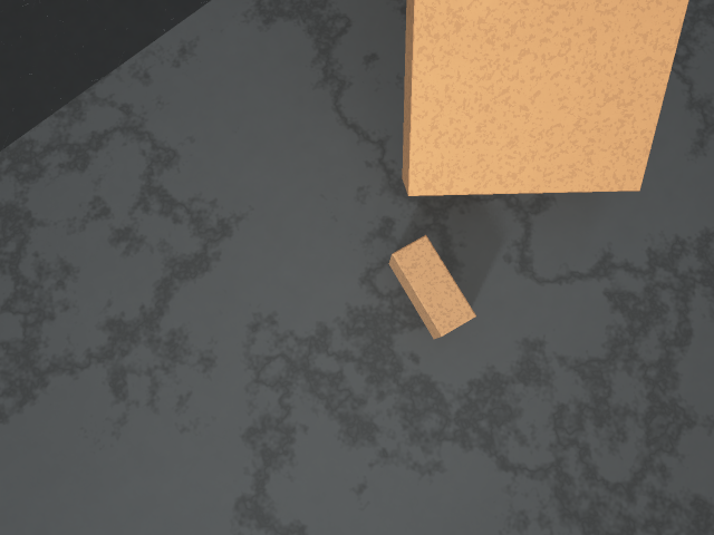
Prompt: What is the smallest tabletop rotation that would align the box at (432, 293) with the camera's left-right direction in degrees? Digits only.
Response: 60

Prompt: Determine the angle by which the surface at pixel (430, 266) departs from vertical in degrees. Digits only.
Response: 90

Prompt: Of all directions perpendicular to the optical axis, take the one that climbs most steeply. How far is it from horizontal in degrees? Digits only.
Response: 12

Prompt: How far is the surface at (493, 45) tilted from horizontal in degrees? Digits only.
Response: 38

